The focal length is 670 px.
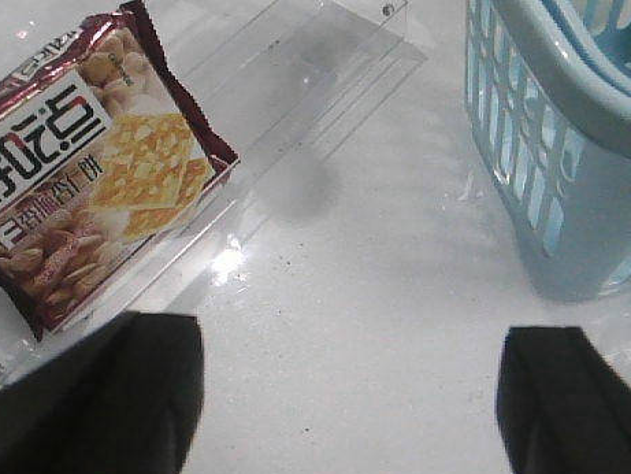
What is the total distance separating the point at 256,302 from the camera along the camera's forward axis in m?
0.39

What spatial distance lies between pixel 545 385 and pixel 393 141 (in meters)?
0.36

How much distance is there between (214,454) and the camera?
0.35 m

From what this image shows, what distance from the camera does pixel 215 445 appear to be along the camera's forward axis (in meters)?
0.35

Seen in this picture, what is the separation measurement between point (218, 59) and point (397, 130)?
14.7 cm

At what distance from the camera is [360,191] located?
0.42 metres

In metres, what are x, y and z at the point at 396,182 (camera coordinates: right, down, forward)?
(0.052, -0.035, 0.425)

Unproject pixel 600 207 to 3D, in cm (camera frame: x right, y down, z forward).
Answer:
(12.2, -1.3, 28.2)

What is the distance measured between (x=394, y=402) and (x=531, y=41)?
0.658 ft

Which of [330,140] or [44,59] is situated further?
[330,140]

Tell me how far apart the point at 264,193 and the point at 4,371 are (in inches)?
6.90

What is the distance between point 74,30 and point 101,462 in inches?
11.84

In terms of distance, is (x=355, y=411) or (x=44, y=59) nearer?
(x=44, y=59)

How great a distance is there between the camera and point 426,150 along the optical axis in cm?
43.7

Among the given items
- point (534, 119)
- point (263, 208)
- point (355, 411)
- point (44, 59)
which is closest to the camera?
point (534, 119)

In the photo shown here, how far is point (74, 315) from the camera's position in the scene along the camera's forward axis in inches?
14.89

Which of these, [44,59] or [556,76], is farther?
[44,59]

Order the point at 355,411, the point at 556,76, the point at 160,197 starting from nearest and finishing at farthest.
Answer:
1. the point at 556,76
2. the point at 355,411
3. the point at 160,197

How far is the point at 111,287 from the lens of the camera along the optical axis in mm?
390

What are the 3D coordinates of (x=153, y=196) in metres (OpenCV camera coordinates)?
(-0.090, -0.023, 0.384)

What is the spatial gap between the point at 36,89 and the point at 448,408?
0.26 m

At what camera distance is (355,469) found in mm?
340

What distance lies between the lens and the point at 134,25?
0.34m
